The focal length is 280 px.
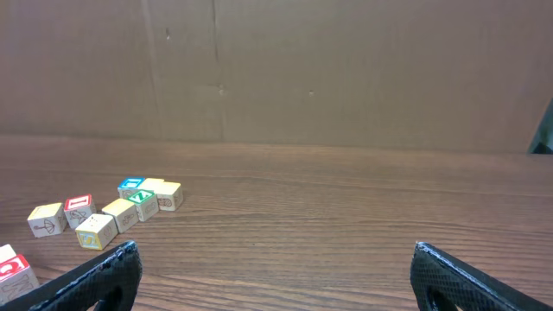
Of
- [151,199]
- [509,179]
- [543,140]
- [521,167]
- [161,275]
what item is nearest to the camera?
[161,275]

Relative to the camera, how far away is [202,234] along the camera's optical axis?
0.367 m

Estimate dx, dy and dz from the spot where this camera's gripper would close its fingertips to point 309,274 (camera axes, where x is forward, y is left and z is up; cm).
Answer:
(21.6, -4.0, -9.8)

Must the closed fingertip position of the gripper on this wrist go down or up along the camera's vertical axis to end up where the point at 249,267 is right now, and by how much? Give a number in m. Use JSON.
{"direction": "down", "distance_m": 0.094}

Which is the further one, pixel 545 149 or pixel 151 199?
pixel 545 149

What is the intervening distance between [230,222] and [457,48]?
1.675ft

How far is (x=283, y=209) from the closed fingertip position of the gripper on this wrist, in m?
0.327

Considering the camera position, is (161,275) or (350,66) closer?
(161,275)

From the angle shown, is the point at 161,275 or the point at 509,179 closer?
the point at 161,275

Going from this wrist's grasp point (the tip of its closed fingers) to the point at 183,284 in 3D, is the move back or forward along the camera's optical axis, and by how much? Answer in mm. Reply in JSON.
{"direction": "forward", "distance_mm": 203}

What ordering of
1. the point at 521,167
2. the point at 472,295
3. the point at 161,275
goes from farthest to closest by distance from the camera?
the point at 521,167
the point at 161,275
the point at 472,295

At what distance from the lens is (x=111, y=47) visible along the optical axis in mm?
580

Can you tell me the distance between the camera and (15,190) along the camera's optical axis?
460 mm

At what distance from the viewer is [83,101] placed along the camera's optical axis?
0.642 m

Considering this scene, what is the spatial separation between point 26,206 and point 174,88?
1.080ft

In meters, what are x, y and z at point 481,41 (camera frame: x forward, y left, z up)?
(0.505, -0.378, 0.206)

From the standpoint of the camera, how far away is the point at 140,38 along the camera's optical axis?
0.565m

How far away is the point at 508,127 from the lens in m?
0.571

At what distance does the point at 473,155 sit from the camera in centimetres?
58.8

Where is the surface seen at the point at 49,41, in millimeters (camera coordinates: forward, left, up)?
(589, 476, 241)

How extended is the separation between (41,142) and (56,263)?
461mm

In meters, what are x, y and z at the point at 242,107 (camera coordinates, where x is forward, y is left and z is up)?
(0.608, 0.068, 0.101)

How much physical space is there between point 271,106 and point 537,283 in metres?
0.481

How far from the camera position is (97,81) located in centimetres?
61.6

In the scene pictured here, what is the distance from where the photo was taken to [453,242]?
0.355 metres

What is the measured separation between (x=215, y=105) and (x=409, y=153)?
0.430 metres

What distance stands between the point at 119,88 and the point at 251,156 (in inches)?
13.13
